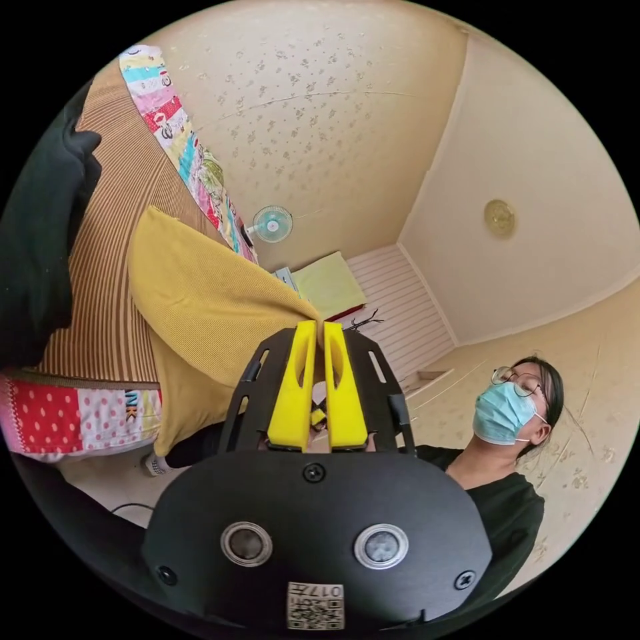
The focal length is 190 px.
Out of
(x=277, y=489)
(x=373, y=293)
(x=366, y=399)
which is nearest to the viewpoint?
(x=277, y=489)

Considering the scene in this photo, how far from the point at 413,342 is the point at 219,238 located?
11.298ft

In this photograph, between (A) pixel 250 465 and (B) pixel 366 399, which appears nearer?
(A) pixel 250 465

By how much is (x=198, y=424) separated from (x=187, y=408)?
8.2 cm

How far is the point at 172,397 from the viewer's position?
30.7 cm

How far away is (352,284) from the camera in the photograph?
3.220 m

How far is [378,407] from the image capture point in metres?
0.072

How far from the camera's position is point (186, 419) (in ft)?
1.121

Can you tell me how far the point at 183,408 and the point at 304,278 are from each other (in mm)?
3108

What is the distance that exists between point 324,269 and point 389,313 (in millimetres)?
1480

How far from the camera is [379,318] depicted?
344.6cm

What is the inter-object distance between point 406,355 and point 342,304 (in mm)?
1551

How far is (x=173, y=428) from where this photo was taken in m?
0.291

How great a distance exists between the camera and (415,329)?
11.087 feet

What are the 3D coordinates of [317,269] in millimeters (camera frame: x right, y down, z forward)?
(-102, -1039, 3281)

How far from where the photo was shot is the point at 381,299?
3506 mm

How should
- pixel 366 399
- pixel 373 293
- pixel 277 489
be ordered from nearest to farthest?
pixel 277 489 → pixel 366 399 → pixel 373 293

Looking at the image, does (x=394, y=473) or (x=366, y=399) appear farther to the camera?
(x=366, y=399)

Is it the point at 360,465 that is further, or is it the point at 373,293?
the point at 373,293

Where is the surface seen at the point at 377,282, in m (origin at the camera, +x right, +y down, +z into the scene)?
(1.091, -0.880, 3.566)

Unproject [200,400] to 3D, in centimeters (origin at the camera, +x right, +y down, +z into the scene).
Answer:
(-31.6, 18.9, 40.1)

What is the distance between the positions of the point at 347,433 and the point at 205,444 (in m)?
0.791

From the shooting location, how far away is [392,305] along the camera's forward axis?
11.417 ft
